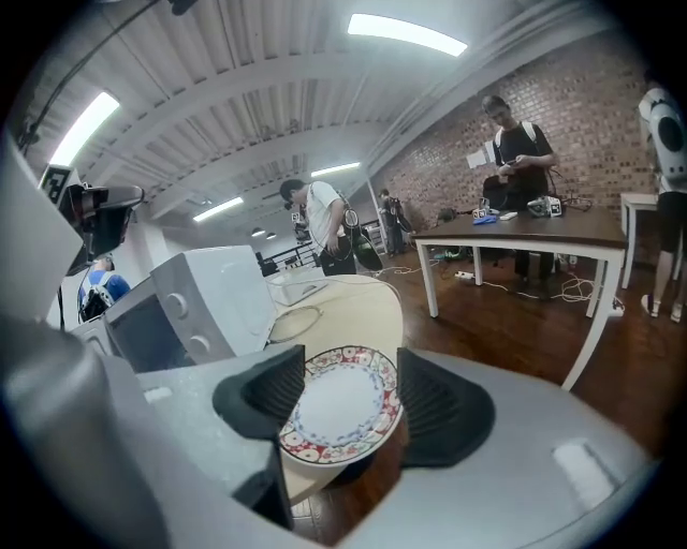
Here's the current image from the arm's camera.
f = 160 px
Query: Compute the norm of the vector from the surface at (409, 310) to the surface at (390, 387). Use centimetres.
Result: About 147.4 centimetres.
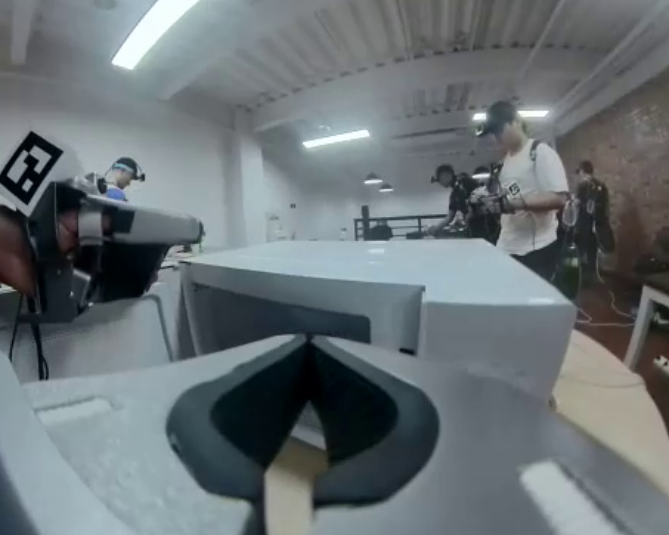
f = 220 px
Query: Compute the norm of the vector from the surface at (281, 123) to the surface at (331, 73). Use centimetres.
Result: About 111.1 centimetres.
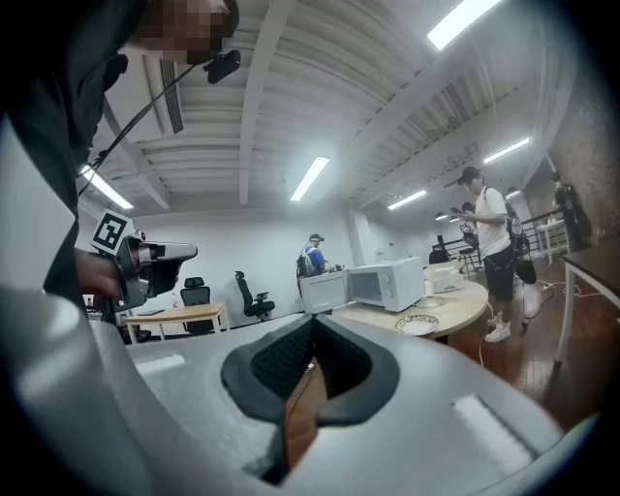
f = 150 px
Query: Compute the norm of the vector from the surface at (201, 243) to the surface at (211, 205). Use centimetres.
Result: About 85.5 centimetres.
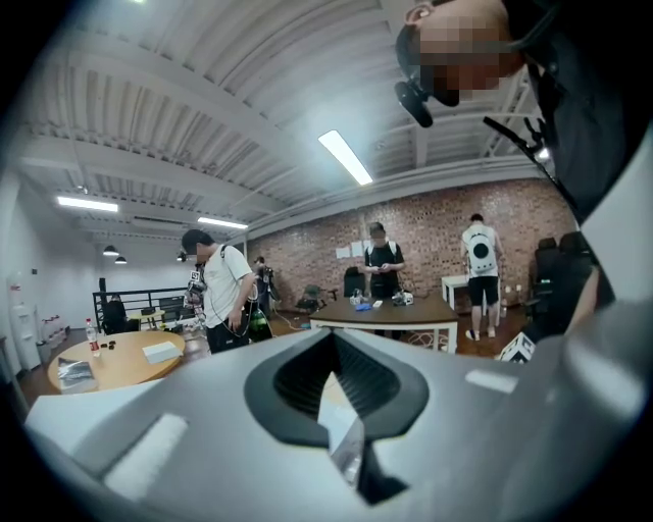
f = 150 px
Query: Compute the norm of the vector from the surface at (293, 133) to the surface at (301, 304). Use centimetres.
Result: About 304.5 centimetres.
